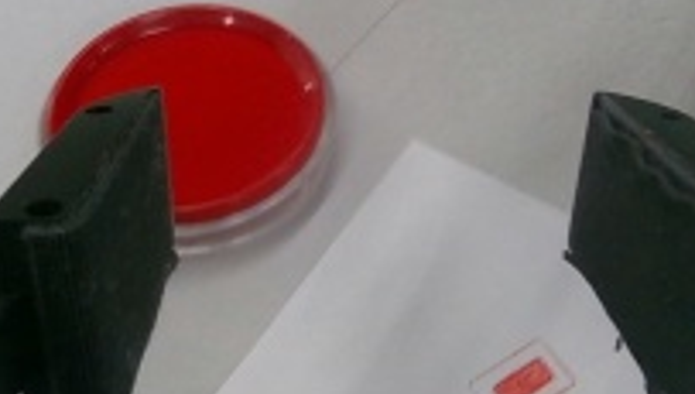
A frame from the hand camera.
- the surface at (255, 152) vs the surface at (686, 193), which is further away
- The surface at (255, 152)
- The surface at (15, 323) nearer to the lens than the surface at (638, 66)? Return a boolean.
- True
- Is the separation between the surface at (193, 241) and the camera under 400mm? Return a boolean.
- True
